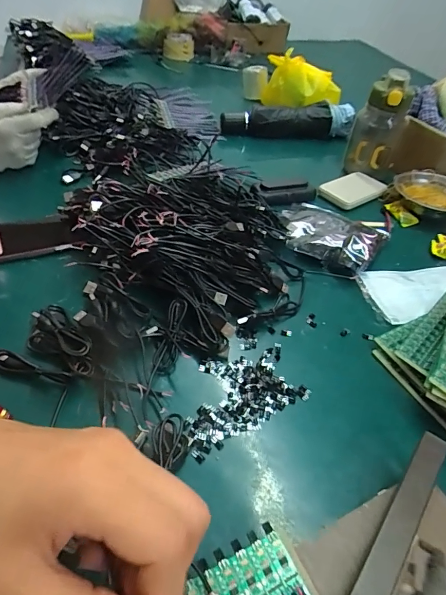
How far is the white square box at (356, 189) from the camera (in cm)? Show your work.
Edges: (317, 192), (387, 187)
Actual size ≈ 11.9 cm
Size in pixels = √((387 − 317)² + (192 − 187)²) = 70 px
Focal length ≈ 390 px
Depth = focal length × actual size / size in pixels = 390 × 11.9 / 70 = 66.3 cm
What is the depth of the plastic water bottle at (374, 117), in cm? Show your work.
Edges: (398, 68), (363, 173)
Actual size ≈ 18.9 cm
Size in pixels = √((398 − 363)² + (173 − 68)²) = 111 px
Depth = focal length × actual size / size in pixels = 390 × 18.9 / 111 = 66.4 cm
